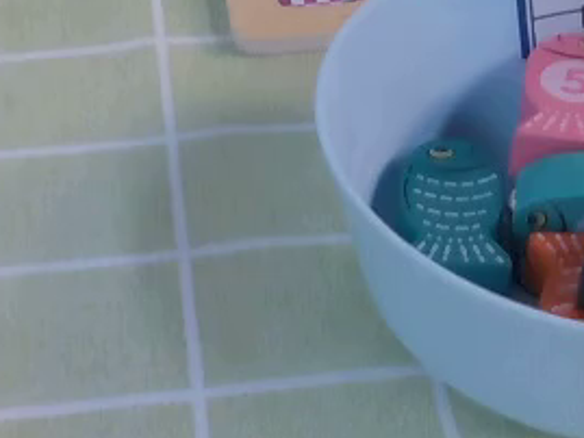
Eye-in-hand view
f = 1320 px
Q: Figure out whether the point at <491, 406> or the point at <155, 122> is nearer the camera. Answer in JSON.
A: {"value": "point at <491, 406>"}
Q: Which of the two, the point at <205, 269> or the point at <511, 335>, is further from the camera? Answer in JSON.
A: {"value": "point at <205, 269>"}
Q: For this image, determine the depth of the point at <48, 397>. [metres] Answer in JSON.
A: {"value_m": 0.271}
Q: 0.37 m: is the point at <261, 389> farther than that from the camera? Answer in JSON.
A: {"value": false}
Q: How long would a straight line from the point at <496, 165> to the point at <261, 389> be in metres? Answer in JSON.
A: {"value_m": 0.072}
